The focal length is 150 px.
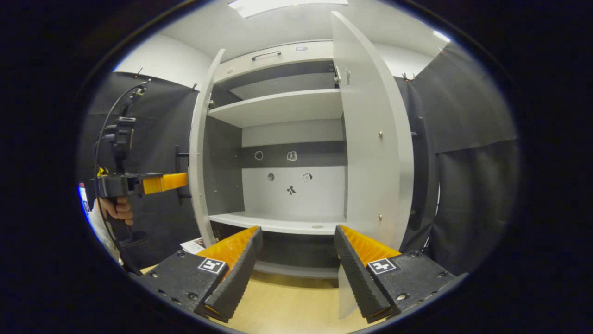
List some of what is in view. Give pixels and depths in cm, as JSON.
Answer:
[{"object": "open shelves", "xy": [278, 106], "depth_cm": 44.3}]

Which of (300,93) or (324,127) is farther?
(324,127)

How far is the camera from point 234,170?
60.5 centimetres

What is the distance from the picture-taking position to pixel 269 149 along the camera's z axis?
25.17 inches

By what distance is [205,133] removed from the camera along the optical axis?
0.426 meters

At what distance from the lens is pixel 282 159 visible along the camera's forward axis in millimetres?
629

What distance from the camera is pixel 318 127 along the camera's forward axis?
0.599m

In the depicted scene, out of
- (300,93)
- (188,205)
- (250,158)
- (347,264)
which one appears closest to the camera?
(347,264)

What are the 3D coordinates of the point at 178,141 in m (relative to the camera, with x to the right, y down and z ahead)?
(-0.877, -0.240, 0.817)

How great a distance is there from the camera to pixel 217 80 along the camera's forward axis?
1.382ft

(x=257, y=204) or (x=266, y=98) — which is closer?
(x=266, y=98)

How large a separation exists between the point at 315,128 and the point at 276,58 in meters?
0.366

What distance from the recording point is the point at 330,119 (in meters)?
0.588

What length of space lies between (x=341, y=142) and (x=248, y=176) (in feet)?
1.444

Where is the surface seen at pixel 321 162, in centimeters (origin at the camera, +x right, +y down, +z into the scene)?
(9.7, -3.7, 59.9)

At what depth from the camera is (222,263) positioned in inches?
2.60

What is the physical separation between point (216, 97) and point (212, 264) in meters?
0.589

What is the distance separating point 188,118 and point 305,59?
3.383 ft
